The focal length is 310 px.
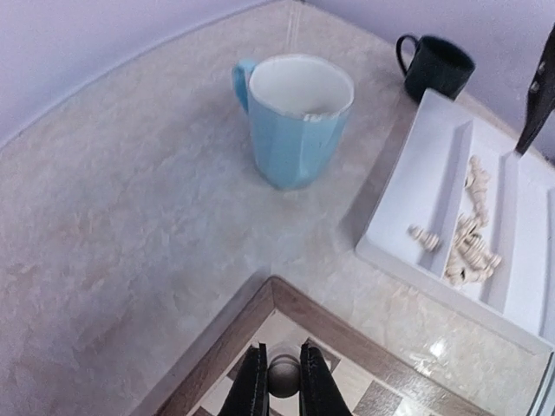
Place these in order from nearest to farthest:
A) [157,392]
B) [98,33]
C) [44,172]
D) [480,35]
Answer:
[157,392] < [44,172] < [98,33] < [480,35]

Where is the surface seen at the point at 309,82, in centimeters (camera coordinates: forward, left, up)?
(25.5, -2.7, 11.1)

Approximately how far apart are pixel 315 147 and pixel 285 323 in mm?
137

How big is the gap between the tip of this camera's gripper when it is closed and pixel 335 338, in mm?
136

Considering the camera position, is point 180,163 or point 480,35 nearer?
point 180,163

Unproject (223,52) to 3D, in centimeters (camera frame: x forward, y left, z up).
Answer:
(42.7, 8.5, 24.1)

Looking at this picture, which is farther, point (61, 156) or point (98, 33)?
point (98, 33)

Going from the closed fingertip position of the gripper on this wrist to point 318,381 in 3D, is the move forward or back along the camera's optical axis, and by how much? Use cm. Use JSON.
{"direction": "back", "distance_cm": 2.3}

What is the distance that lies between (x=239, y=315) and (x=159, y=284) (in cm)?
8.2

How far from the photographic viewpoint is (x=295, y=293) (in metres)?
0.231

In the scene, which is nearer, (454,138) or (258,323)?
(258,323)

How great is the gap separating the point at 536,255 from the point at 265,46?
497 mm

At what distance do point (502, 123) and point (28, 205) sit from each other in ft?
2.324

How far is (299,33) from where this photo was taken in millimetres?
477

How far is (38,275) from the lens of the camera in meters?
0.236

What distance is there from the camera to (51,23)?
286 millimetres

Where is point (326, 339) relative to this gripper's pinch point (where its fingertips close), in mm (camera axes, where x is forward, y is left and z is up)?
(120, -35, -47)

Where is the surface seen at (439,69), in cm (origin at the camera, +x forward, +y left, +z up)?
(34.1, -21.4, 18.5)

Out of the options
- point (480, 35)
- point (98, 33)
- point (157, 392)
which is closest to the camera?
point (157, 392)

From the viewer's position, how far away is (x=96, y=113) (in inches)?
13.63

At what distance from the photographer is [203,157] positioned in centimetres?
32.1

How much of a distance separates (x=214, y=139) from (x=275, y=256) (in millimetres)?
152

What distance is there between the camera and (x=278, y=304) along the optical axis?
225mm

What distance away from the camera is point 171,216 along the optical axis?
0.282 m

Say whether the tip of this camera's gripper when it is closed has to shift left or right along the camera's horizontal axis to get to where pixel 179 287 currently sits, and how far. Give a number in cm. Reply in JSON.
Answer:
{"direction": "left", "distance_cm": 8.7}

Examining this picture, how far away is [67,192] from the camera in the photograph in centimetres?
28.5

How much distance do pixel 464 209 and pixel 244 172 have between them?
255 millimetres
